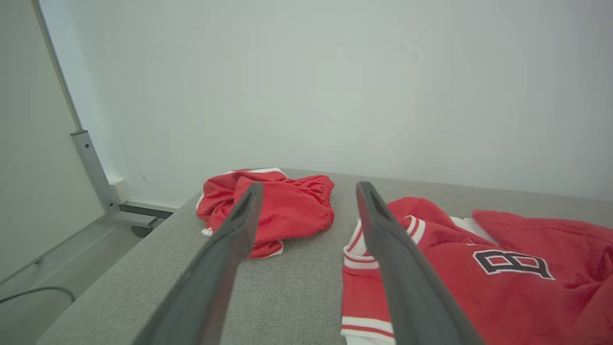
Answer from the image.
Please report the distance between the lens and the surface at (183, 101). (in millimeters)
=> approx. 702 millimeters
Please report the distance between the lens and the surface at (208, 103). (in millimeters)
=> approx. 688 millimeters
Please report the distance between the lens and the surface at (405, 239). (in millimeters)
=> approx. 76 millimeters
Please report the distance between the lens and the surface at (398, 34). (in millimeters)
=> approx. 523 millimeters
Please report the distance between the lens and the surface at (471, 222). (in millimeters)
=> approx. 326 millimeters
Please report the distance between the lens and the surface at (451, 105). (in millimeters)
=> approx. 560 millimeters
